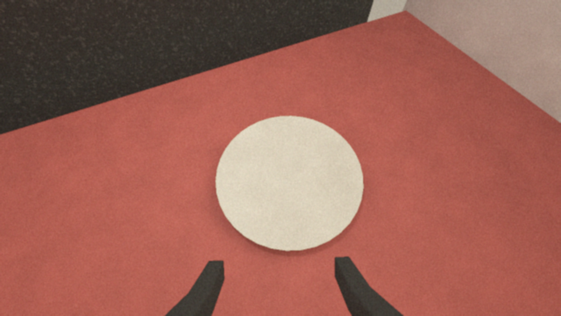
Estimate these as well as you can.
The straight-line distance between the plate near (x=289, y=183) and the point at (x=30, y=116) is 0.753 m.
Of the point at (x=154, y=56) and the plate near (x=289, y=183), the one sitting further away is the point at (x=154, y=56).
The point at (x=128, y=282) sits 0.342 m from the camera.
